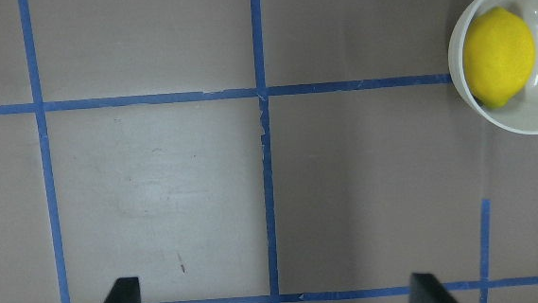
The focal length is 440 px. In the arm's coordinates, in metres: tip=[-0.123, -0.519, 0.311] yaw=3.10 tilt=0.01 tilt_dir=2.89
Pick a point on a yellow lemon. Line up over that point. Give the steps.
Yellow lemon: at (498, 56)
Spot straight below the gripper: (249, 146)
Gap right in the picture ≈ 0.227 m
Gap up in the picture ≈ 0.090 m
Picture right, in the arm's axes = (cos(yaw), sin(yaw)) = (cos(3.10), sin(3.10)) = (-0.999, 0.042)
Picture up, in the arm's axes = (-sin(yaw), cos(yaw)) = (-0.042, -0.999)
Move = gap right · picture right + gap up · picture up = 0.227 · (-0.999, 0.042) + 0.090 · (-0.042, -0.999) = (-0.231, -0.080) m
Target = tip + move = (-0.123, -0.519) + (-0.231, -0.080) = (-0.354, -0.599) m
Distance to move = √((-0.231)² + (-0.080)²) = 0.244 m
Lined up before the move (within 0.02 m)? 0.244 ≥ 0.02, so no
